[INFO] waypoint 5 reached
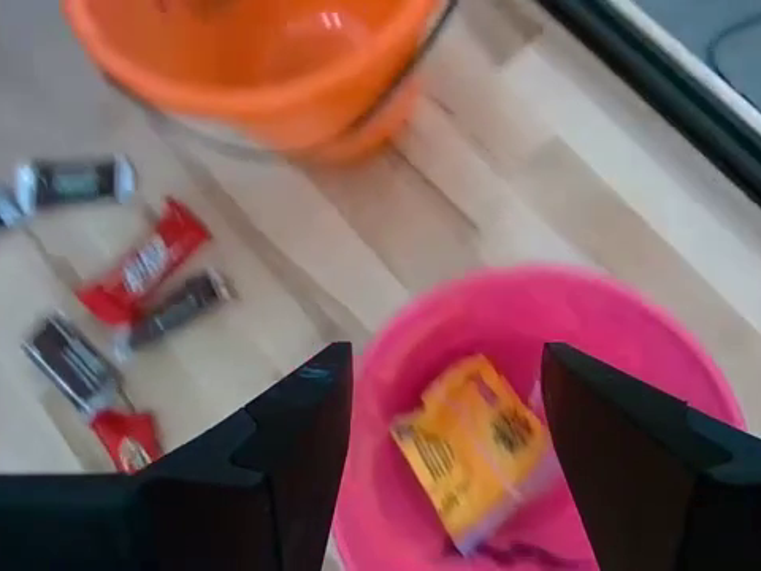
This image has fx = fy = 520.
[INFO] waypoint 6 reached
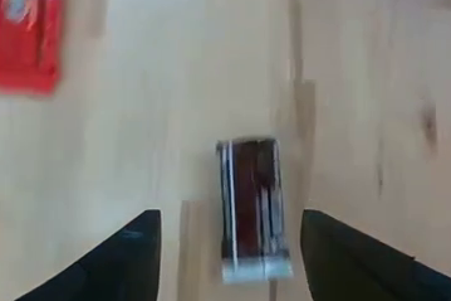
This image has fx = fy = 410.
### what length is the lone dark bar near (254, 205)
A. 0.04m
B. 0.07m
B

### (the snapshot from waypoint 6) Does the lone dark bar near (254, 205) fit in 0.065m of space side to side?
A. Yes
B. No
A

